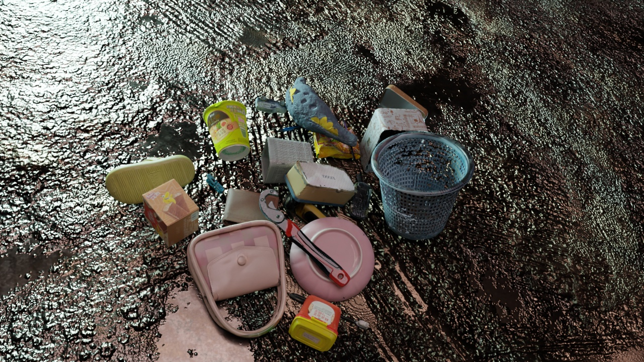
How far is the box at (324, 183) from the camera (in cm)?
110.1
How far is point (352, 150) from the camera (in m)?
1.211
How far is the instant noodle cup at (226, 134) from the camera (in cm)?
115.1
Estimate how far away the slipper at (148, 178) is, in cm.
104.6
